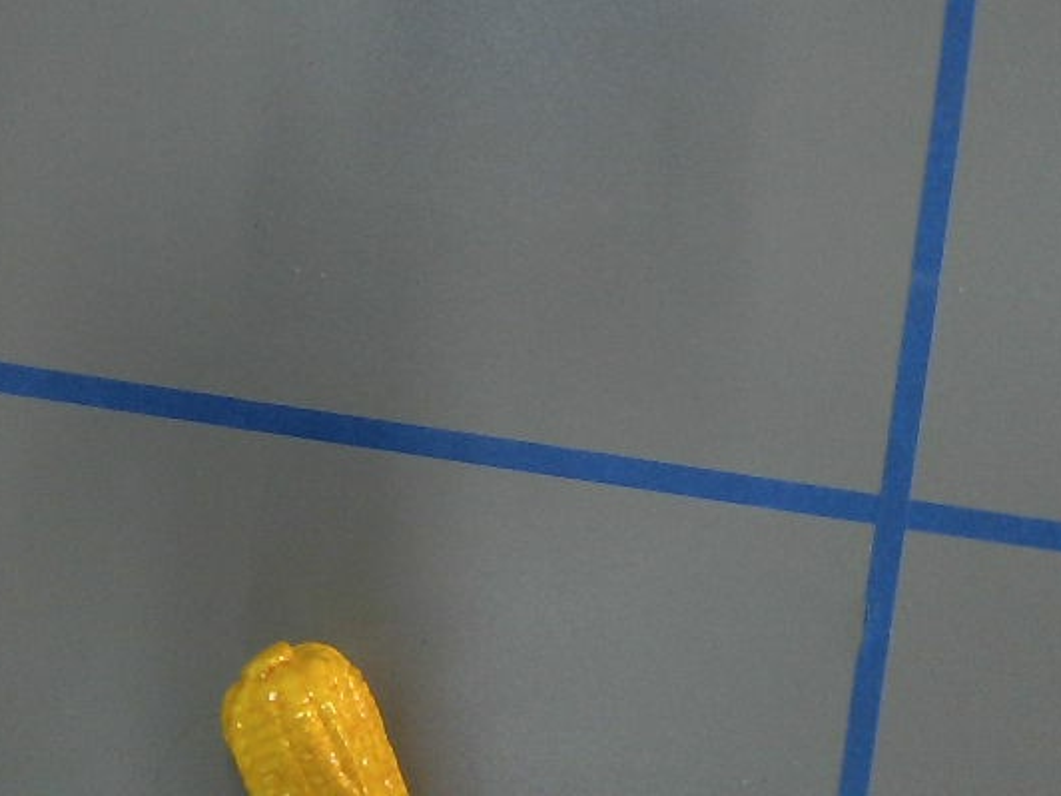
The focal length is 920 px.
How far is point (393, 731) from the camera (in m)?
0.306
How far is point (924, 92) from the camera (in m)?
0.313
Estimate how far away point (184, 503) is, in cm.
30.6
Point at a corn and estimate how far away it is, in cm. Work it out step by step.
Position in the image: (302, 727)
Edge pixels: (222, 719), (379, 719)
Size in pixels = 379 - 222 = 157 px
Physical size ≈ 4.8 cm
Distance from the camera = focal length · physical size / size in pixels = 920 · 4.8 / 157 = 28.1 cm
